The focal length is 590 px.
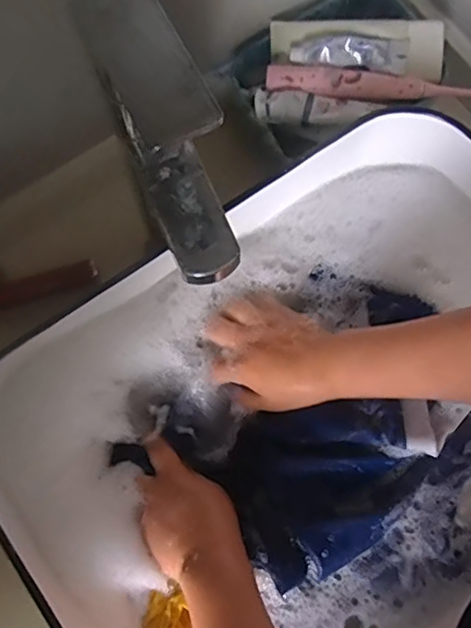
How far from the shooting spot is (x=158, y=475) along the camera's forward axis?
0.48 metres

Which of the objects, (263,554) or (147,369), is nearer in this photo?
(263,554)

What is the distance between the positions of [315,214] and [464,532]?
0.31m

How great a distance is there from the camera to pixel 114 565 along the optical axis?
43.1cm

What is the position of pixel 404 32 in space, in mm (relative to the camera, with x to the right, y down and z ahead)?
(168, -273, 621)

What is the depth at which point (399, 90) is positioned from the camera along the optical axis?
619mm

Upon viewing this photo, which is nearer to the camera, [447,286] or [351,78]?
[447,286]

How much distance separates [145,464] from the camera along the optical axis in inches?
19.38

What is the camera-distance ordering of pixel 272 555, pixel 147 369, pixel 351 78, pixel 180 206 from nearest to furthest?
pixel 180 206, pixel 272 555, pixel 147 369, pixel 351 78

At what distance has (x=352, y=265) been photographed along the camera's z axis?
21.18 inches

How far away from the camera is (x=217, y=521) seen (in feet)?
1.46

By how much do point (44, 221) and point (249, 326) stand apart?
279 millimetres

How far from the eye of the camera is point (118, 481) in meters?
0.47

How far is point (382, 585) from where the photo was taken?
1.477ft

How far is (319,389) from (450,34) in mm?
449

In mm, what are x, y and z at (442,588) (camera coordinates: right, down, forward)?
(170, 225, 449)

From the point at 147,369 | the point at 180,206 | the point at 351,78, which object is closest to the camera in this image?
the point at 180,206

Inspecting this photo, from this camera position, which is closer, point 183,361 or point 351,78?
point 183,361

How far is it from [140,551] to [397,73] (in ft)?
1.68

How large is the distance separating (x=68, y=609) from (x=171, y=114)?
353 mm

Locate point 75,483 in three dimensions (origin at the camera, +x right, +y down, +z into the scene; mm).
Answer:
(-128, 136, 457)

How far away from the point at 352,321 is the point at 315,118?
0.21 metres

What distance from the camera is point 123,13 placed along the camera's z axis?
0.36 metres
